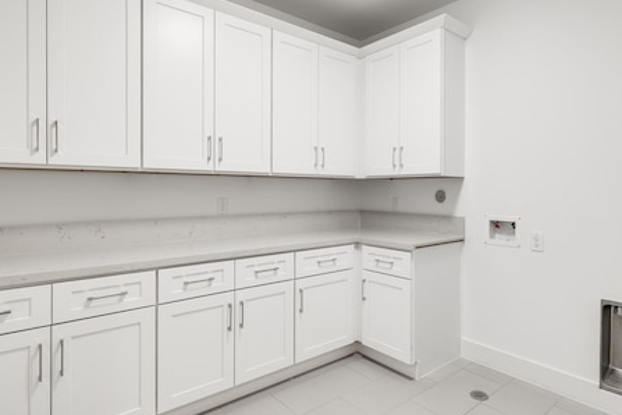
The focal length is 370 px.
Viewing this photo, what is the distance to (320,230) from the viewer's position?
11.1 feet

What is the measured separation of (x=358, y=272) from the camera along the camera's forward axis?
281cm

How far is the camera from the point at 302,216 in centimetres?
329

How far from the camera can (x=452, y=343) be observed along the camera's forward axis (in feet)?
8.95

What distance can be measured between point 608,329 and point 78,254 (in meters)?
3.11

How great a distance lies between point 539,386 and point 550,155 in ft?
4.99

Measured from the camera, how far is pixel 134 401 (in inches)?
76.0

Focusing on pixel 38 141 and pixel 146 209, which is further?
pixel 146 209

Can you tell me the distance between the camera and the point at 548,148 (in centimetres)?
226

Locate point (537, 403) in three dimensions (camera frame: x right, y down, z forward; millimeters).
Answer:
(1388, 1187, 2151)

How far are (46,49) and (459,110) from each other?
2536 mm

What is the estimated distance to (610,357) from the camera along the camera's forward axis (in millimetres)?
2080

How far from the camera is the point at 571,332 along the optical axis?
2192 millimetres

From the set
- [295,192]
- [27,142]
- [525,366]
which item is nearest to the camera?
[27,142]

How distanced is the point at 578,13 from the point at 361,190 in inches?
88.8

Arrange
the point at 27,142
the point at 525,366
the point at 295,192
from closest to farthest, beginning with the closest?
the point at 27,142 < the point at 525,366 < the point at 295,192

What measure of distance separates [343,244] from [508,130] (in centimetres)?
144

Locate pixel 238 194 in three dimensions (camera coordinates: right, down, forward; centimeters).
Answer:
(-55, -11, 293)

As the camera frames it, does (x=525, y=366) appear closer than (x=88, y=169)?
No

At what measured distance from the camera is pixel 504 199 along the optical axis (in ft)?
8.20

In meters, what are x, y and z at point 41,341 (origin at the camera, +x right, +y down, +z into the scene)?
(-1.14, 0.57, 1.70)

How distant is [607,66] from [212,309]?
2694 mm
